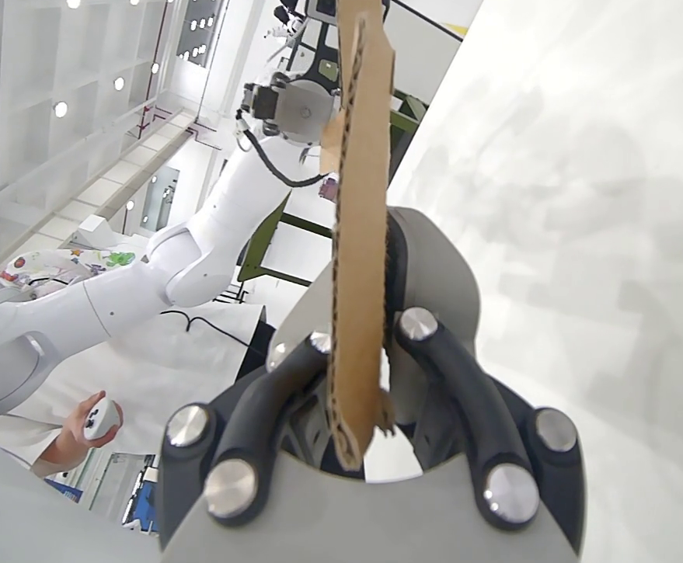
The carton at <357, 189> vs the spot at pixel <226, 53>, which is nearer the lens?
the carton at <357, 189>
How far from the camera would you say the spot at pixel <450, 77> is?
about 1.6 ft
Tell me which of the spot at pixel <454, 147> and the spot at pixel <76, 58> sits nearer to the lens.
the spot at pixel <454, 147>
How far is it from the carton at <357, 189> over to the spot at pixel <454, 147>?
about 1.4 ft
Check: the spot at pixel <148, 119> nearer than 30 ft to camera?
yep
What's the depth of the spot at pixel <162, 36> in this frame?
about 17.9 ft
